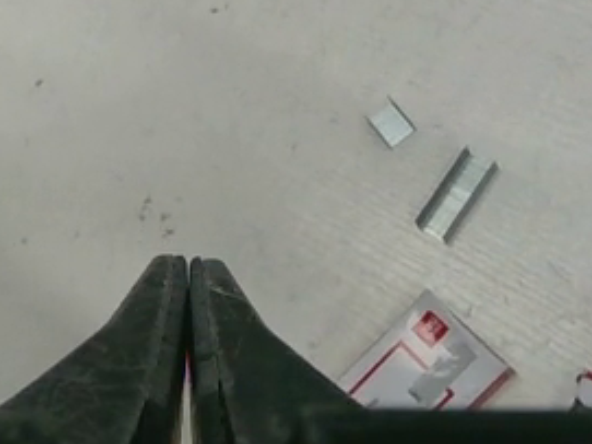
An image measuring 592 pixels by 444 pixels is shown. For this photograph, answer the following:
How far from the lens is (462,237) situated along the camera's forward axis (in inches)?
13.04

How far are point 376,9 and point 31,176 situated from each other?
7.03 inches

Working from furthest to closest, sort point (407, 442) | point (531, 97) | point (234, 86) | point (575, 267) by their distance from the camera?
1. point (234, 86)
2. point (531, 97)
3. point (575, 267)
4. point (407, 442)

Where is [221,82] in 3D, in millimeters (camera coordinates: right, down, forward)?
(-34, -63, 384)

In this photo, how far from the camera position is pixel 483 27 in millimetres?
353

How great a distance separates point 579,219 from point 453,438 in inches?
11.82

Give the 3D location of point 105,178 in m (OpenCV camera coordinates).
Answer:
(-0.088, -0.020, 0.389)

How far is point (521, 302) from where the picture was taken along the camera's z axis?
31.8 cm

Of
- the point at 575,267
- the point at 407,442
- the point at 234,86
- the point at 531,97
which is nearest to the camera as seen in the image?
the point at 407,442

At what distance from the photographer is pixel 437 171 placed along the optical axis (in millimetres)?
341

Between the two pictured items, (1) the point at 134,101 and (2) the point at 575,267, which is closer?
(2) the point at 575,267

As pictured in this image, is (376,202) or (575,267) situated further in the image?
(376,202)

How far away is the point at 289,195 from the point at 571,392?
0.13 meters

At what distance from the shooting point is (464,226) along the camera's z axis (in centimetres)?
33.2

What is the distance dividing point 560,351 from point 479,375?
0.098 feet

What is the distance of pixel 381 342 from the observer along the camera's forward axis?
1.044ft

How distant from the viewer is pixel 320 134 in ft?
1.19

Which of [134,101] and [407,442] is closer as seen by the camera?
[407,442]

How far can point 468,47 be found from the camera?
1.156 ft

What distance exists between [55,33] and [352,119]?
16.8 centimetres

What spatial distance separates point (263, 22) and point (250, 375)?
0.31 metres

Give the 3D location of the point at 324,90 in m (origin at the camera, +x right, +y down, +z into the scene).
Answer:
(0.012, -0.056, 0.367)

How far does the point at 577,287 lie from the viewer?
314mm
